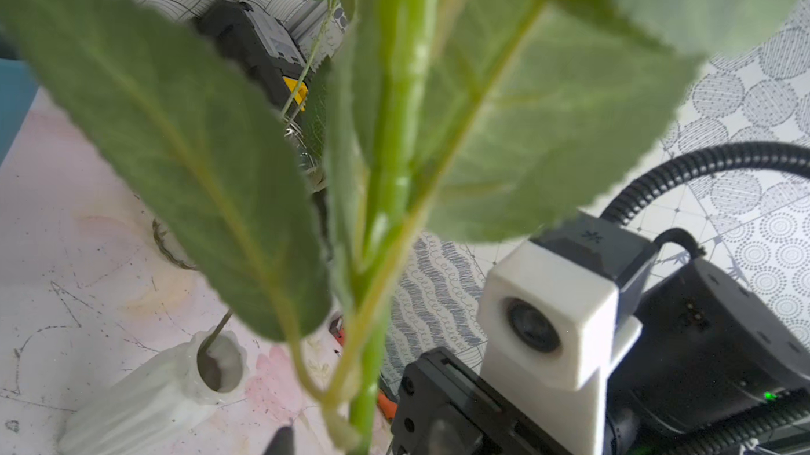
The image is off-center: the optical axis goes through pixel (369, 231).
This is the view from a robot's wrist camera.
### Give me the signed offset of the white vase from the camera along each of the axes x forward, y right, z up, in inches.
(10.5, -5.1, -4.2)

